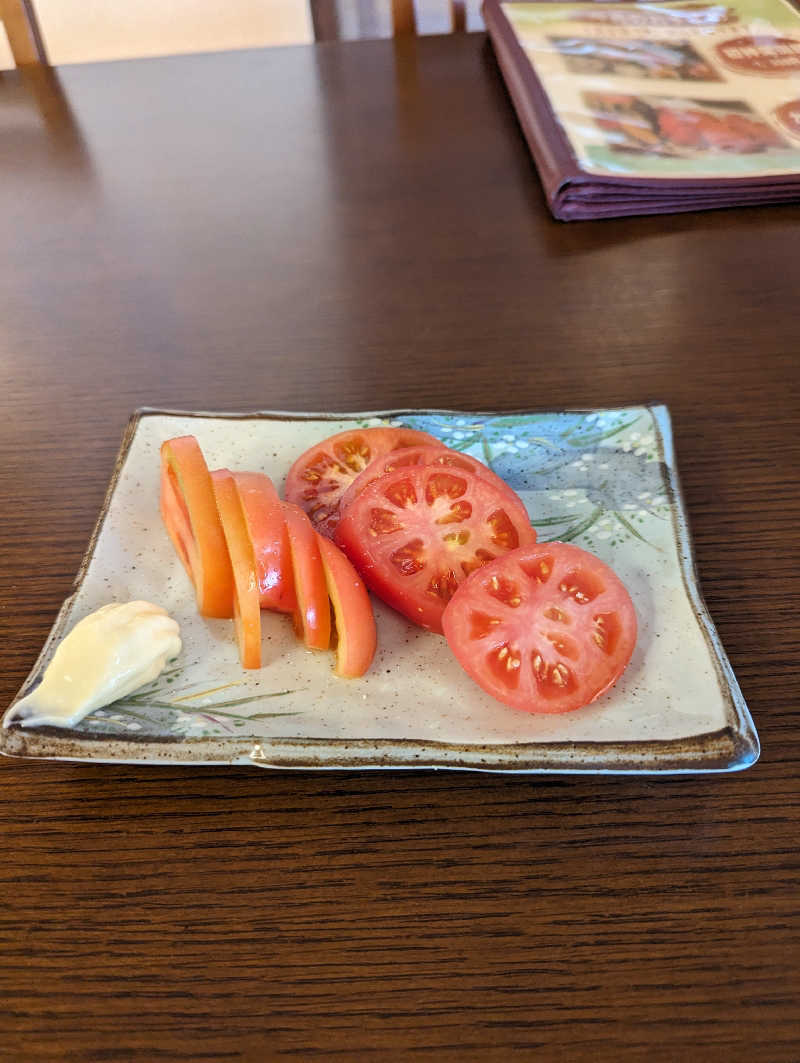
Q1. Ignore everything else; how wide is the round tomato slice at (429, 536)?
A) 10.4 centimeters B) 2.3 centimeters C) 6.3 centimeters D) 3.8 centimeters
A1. C) 6.3 centimeters

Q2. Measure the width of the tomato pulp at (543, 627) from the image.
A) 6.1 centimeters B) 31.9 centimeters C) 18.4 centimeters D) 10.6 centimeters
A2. A) 6.1 centimeters

